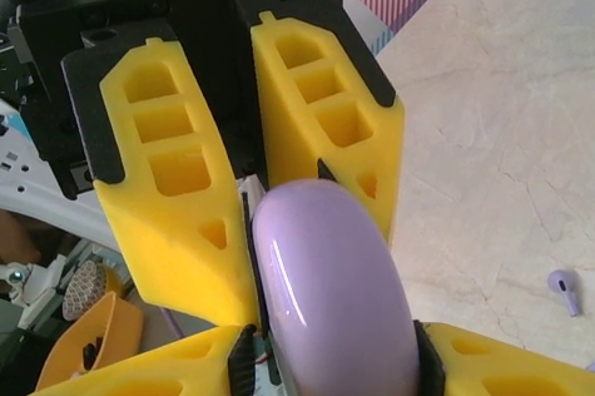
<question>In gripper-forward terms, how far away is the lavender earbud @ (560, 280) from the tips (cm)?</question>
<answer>19.8 cm more.</answer>
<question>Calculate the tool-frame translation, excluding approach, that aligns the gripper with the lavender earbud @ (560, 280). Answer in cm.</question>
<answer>The gripper should go 16.1 cm to the right and 14.7 cm down.</answer>
